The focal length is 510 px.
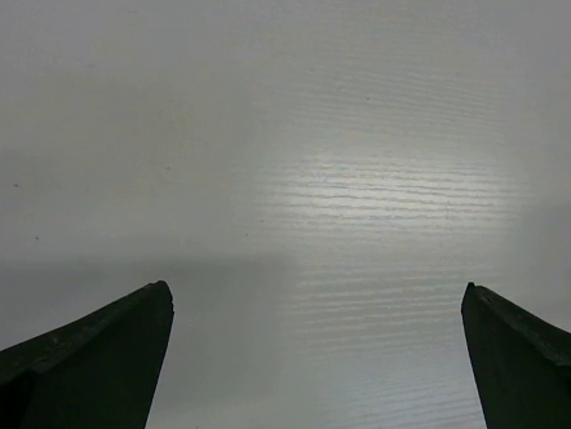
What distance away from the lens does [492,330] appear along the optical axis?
0.118 m

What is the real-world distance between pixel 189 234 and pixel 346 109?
0.339ft

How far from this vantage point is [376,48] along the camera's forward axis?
269mm

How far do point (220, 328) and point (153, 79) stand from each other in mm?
125

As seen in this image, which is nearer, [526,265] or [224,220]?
[224,220]

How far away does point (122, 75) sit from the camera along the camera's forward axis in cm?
24.6

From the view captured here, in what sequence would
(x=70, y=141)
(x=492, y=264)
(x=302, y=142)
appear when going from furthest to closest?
1. (x=492, y=264)
2. (x=302, y=142)
3. (x=70, y=141)

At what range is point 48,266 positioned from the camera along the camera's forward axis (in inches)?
9.51

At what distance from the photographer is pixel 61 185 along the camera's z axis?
242mm

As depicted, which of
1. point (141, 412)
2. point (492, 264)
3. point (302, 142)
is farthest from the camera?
point (492, 264)

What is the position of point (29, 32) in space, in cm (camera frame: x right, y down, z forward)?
(-11.3, -8.0, 23.9)

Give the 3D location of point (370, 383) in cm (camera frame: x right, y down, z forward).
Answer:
(4.7, 9.3, 27.2)

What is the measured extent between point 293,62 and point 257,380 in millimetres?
164

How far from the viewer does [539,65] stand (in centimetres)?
28.9

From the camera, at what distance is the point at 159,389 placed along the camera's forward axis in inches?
9.90

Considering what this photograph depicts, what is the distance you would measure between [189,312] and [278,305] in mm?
44

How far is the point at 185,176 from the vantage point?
0.252m

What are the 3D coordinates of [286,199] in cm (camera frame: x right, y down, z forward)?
(0.1, -0.7, 26.1)

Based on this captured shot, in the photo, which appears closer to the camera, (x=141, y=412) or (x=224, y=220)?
(x=141, y=412)

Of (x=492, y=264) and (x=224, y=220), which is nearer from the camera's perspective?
(x=224, y=220)

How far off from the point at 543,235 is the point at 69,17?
0.277 metres

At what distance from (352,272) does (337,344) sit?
0.130 ft

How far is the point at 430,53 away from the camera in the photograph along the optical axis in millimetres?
275
